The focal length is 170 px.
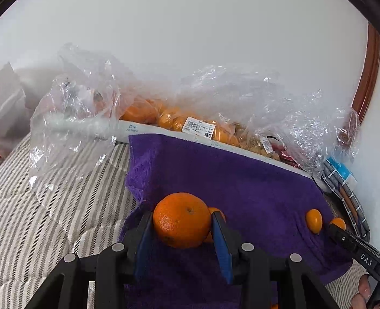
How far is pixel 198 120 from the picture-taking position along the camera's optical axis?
1.053 ft

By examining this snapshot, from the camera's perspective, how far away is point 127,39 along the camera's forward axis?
0.282m

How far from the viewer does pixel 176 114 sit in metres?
0.325

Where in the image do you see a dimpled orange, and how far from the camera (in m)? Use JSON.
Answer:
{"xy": [182, 220], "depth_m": 0.097}

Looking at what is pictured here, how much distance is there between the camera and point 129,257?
0.212ft

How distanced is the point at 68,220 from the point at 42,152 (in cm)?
8.3

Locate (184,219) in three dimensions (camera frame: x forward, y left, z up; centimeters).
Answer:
(9.8, 0.3, -4.0)

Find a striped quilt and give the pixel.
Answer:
[36,202]

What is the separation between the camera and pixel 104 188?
0.561 feet

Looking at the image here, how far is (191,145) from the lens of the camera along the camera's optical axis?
232mm

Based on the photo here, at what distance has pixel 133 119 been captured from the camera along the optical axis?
0.270 meters

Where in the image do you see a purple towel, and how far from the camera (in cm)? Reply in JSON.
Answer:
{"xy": [252, 180], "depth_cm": 25.6}

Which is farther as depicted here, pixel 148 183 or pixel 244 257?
pixel 148 183

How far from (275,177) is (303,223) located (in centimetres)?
9.7

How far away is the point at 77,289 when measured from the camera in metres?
0.041

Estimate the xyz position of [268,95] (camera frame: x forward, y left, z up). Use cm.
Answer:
(35.5, -18.8, 14.7)

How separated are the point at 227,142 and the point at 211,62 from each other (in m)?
0.185

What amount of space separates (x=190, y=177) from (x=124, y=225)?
122mm

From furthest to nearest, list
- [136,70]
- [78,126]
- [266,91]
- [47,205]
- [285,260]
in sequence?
[266,91]
[136,70]
[78,126]
[47,205]
[285,260]

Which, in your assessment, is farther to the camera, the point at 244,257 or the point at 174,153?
the point at 174,153
